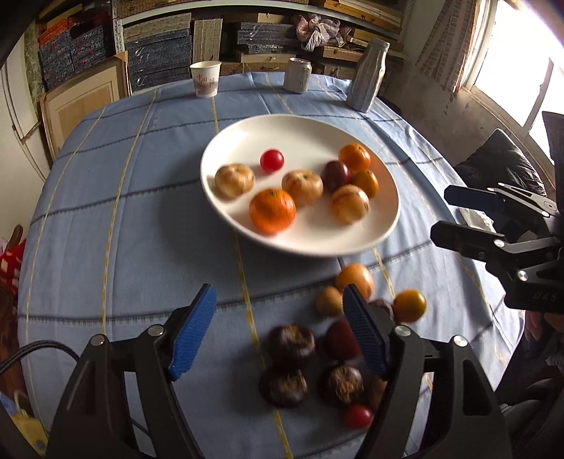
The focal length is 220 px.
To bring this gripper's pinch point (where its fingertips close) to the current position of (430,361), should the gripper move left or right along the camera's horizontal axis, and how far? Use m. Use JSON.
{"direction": "right", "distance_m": 0.058}

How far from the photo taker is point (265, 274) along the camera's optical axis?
0.696 feet

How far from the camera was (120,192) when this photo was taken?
241mm

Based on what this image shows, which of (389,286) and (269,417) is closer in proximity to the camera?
(269,417)

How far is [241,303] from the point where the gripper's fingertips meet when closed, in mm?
78

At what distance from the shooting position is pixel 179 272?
200mm

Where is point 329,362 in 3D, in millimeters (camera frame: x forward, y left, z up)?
(169, -46, -118)

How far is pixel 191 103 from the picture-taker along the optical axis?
0.398m

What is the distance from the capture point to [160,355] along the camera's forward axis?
2.46 inches

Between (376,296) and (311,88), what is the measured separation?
1.838 ft

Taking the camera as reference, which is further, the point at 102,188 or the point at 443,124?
the point at 443,124

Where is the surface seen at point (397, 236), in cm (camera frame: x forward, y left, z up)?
(26.0, -15.9, -0.5)

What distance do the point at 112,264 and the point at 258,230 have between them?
6.81 inches

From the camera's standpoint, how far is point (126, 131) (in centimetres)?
32.4

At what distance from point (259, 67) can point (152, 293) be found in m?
1.381

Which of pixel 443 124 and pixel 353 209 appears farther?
pixel 443 124

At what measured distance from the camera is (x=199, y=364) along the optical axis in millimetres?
156

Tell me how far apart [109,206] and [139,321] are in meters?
0.166

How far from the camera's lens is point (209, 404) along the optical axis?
5.36 inches

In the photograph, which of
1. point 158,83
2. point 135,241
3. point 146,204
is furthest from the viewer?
point 158,83

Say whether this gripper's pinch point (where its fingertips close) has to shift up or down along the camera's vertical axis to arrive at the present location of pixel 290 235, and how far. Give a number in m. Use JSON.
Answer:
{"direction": "up", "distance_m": 0.032}

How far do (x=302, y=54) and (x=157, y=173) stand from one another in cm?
136.0

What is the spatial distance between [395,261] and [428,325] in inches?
3.62

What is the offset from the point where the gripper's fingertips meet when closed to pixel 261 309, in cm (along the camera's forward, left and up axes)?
(6.2, 1.6, -3.6)

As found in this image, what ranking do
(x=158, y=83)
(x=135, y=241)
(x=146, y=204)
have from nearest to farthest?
1. (x=135, y=241)
2. (x=146, y=204)
3. (x=158, y=83)

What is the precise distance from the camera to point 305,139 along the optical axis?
328 millimetres

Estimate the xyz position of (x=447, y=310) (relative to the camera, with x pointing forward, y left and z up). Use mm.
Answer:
(205, -219, -101)
